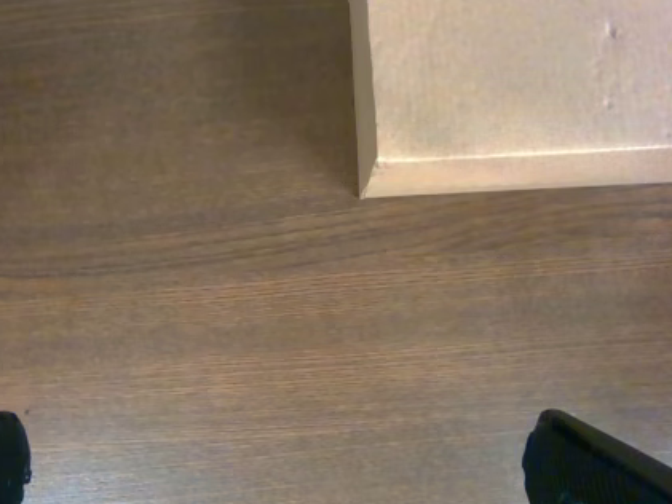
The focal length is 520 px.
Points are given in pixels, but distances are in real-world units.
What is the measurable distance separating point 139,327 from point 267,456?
0.112 m

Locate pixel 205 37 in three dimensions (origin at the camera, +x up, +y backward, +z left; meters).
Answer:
(0.143, -0.337, 0.087)

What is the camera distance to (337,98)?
1.098 ft

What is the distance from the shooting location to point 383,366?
31.8 centimetres

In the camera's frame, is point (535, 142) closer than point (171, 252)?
Yes

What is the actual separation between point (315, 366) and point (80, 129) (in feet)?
0.713

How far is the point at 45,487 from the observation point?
1.002ft

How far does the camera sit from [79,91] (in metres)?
0.331

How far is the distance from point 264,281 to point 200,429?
99 millimetres

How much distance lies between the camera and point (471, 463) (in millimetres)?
314

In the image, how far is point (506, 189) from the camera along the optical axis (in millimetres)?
318

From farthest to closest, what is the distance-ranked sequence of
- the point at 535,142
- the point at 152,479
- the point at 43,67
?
the point at 43,67 > the point at 152,479 > the point at 535,142

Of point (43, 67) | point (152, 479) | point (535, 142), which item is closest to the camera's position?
point (535, 142)

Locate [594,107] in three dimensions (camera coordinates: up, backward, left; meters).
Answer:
(0.061, -0.230, -0.109)

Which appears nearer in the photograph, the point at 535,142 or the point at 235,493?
the point at 535,142

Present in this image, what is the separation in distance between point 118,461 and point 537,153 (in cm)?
29.0

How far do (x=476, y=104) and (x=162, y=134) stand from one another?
0.201 meters

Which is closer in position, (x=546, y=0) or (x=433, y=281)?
(x=546, y=0)

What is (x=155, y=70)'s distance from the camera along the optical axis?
334mm

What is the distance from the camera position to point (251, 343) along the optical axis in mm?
318

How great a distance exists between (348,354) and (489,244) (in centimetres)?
10.9

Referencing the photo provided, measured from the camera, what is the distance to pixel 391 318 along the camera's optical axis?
321 millimetres

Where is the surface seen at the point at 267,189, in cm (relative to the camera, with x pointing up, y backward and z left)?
(4.0, -32.7, 4.4)
